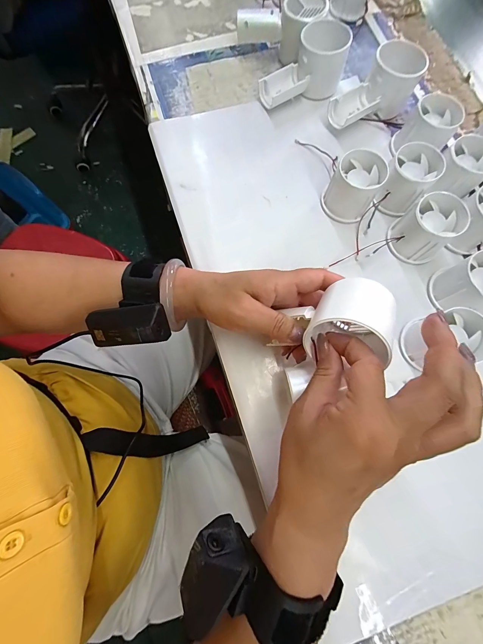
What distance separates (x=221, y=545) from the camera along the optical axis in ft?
0.540

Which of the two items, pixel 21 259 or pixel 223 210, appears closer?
pixel 21 259

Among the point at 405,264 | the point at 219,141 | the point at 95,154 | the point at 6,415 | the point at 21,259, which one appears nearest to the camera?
the point at 6,415

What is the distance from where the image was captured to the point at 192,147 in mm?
338

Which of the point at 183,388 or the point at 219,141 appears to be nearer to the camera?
the point at 219,141

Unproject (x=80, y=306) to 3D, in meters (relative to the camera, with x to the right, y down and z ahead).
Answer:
(-0.152, -0.015, 0.260)

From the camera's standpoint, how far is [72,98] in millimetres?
1200

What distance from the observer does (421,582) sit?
23.2 centimetres

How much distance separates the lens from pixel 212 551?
161mm

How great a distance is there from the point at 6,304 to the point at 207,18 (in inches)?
19.10

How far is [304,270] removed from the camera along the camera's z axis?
229 millimetres

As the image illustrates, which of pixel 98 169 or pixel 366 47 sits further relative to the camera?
pixel 98 169

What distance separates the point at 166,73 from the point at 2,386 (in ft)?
1.405

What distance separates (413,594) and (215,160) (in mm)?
473

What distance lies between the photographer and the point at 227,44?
0.394 metres

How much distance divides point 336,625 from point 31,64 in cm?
177.4

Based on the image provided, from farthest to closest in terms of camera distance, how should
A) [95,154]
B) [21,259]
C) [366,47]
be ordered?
[95,154] → [366,47] → [21,259]

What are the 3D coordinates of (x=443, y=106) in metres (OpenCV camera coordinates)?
(0.228, -0.244, 0.312)

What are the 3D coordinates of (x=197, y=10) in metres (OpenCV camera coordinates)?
(-0.067, -0.467, 0.413)

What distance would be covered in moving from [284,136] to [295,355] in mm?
282

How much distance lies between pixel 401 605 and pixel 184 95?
1.933ft

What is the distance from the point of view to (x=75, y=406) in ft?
1.015

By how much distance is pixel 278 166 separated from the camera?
33.4 cm
